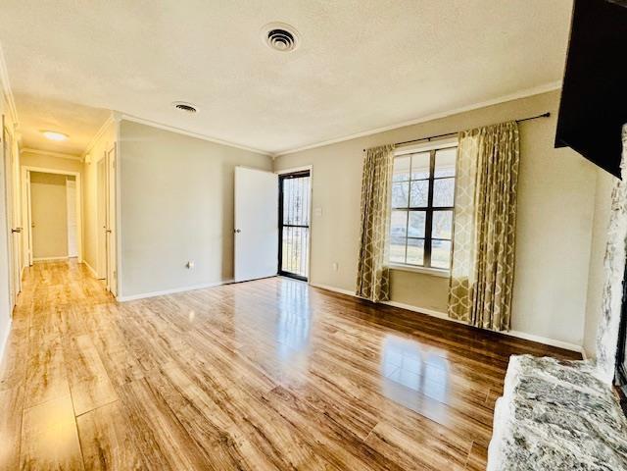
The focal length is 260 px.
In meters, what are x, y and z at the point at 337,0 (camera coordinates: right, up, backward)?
(0.14, 1.37, -1.54)

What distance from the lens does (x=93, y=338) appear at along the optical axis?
248 cm

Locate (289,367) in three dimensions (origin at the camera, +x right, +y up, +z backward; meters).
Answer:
(-0.19, -1.03, -2.07)

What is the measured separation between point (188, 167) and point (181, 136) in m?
0.45

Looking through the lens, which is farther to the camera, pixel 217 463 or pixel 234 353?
pixel 234 353

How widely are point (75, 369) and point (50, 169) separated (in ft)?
19.0

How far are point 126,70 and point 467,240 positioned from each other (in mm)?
3708

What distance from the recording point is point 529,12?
62.9 inches

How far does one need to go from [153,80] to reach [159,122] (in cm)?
128

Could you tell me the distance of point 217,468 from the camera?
1.21m

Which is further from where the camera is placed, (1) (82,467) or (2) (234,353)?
(2) (234,353)

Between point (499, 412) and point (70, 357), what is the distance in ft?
9.56

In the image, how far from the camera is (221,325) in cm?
284

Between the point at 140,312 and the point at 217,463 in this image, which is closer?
the point at 217,463

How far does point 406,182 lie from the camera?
3.54 meters

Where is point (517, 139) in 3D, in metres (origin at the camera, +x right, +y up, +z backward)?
(2.00, 0.94, -2.59)

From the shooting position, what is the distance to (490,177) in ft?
8.91

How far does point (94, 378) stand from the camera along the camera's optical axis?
1.87 metres

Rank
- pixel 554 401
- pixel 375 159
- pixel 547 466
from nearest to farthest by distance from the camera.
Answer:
1. pixel 547 466
2. pixel 554 401
3. pixel 375 159

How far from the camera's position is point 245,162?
486cm

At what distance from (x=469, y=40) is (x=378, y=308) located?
287cm

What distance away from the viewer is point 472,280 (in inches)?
112

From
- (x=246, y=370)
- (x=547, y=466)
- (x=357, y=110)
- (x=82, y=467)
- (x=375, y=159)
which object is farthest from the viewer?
(x=375, y=159)
